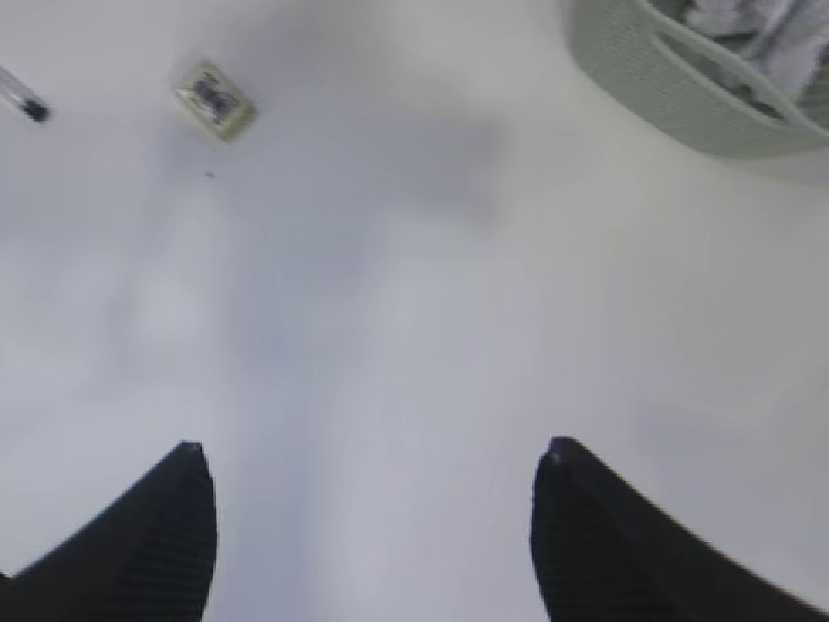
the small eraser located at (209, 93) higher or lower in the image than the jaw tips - Higher
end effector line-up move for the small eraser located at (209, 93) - Left 7.3 centimeters, up 3.1 centimeters
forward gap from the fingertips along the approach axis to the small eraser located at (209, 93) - 25.5 centimeters
